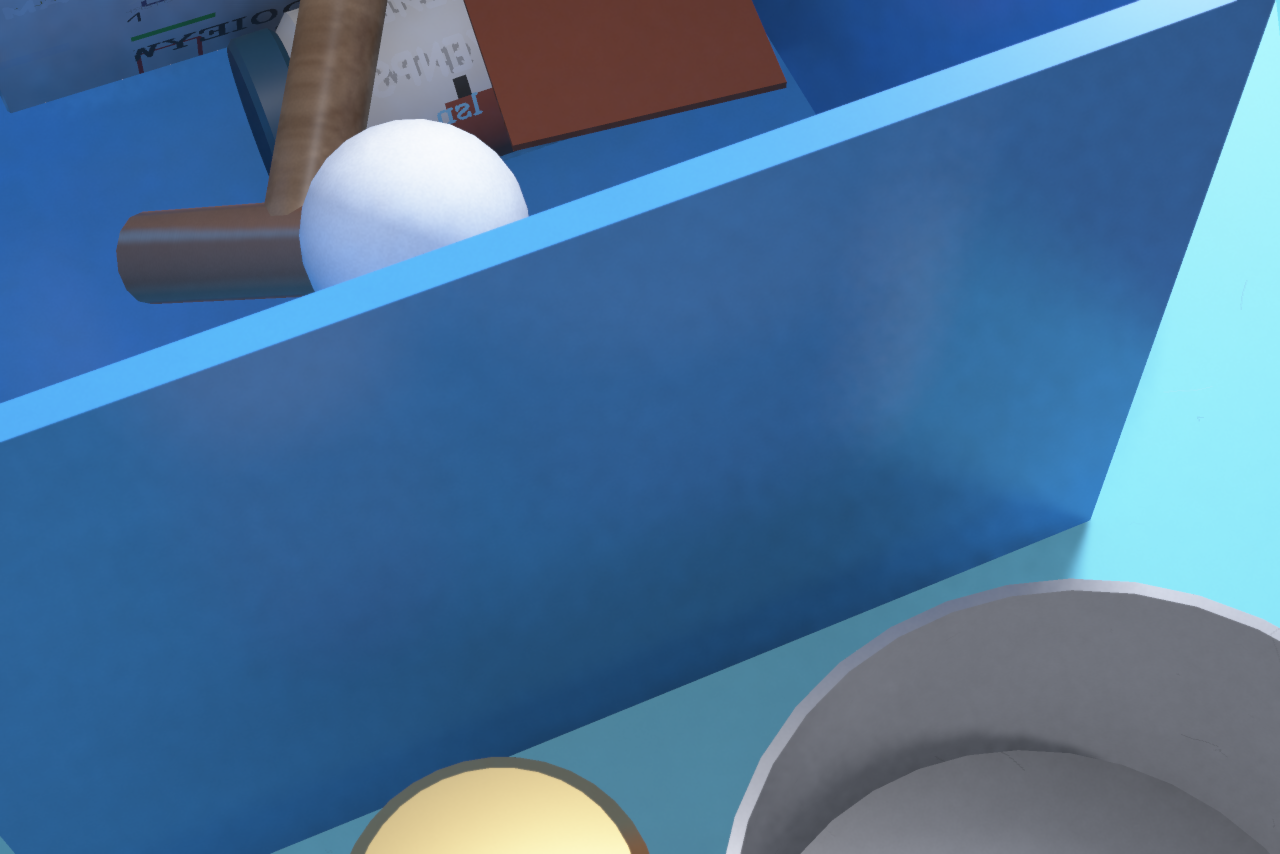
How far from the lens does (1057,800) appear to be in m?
0.538

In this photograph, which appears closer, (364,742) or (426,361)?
(426,361)

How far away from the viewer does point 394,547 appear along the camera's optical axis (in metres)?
0.434

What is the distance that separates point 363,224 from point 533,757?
16.0 cm

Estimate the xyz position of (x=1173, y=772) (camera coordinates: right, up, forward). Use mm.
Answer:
(140, -91, 534)

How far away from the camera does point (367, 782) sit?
52.8 centimetres

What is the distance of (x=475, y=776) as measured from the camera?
0.420m

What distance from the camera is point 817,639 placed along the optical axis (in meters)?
0.568

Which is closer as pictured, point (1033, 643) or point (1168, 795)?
point (1033, 643)

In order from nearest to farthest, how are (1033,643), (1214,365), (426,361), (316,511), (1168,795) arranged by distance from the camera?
(426,361) < (316,511) < (1033,643) < (1168,795) < (1214,365)

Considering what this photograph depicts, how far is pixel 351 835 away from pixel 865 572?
15.5cm

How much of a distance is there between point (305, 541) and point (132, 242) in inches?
7.65

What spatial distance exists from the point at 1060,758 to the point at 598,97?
224 mm

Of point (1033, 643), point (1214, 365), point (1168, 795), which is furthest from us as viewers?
point (1214, 365)

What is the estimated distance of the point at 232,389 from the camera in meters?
0.364

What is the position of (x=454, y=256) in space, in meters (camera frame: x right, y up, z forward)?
(-0.034, 0.031, 0.368)

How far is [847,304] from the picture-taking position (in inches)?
16.90

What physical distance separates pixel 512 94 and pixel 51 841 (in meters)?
0.241

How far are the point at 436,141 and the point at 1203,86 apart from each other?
7.01 inches

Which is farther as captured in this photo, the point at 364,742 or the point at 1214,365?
the point at 1214,365

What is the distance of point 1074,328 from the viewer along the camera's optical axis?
1.581ft

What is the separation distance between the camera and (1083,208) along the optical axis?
43.7 centimetres

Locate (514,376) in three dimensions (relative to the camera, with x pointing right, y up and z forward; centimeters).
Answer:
(-2.5, 1.0, 39.9)
